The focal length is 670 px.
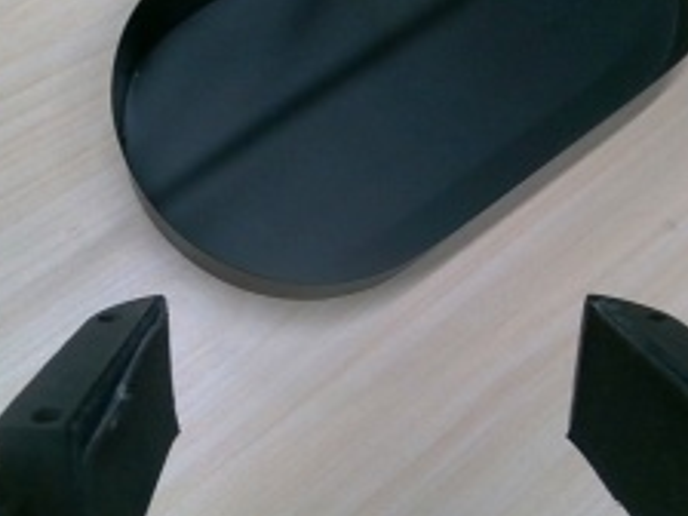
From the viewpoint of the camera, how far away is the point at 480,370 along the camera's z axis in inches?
10.87

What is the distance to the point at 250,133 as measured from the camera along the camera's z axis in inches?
11.20

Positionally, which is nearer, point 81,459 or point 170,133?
point 81,459

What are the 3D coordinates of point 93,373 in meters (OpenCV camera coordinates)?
(-0.030, 0.014, 0.077)

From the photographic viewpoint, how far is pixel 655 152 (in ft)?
1.05

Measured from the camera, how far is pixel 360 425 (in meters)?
0.26

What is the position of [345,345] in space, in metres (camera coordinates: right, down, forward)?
(0.000, 0.035, 0.268)

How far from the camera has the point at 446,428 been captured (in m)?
0.27

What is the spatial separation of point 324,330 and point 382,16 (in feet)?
0.48

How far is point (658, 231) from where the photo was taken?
0.31 meters

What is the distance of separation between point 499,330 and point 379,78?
0.12m

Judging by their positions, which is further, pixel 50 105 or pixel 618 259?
pixel 618 259

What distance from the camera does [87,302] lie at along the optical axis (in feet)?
0.83

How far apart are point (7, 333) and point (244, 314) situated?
0.09 m

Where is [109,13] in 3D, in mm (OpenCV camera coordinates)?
(-102, -105, 289)

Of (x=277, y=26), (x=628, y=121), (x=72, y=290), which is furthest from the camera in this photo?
(x=628, y=121)

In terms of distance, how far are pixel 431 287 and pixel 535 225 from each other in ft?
0.19

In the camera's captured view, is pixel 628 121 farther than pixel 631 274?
Yes

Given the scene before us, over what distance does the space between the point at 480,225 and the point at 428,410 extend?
0.08m

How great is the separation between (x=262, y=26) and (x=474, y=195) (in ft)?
0.39

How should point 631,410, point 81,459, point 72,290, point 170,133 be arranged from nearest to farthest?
point 81,459 → point 631,410 → point 72,290 → point 170,133

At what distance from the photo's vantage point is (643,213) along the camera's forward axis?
31.0 cm

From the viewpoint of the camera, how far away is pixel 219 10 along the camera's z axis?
29.7cm
